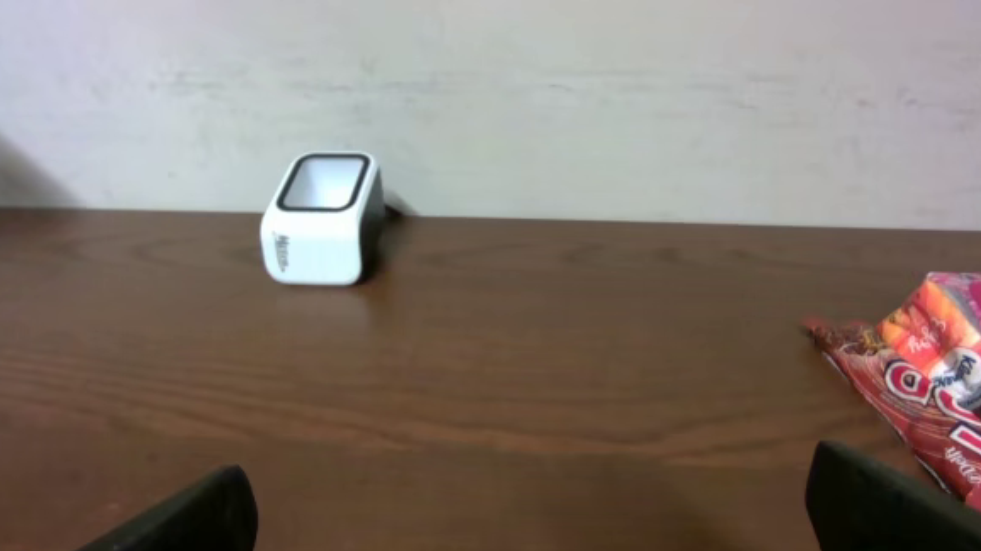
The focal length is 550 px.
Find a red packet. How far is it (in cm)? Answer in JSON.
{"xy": [968, 455], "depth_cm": 28.8}
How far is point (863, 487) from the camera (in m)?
0.077
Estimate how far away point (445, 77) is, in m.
0.532
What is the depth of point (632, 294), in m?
0.477
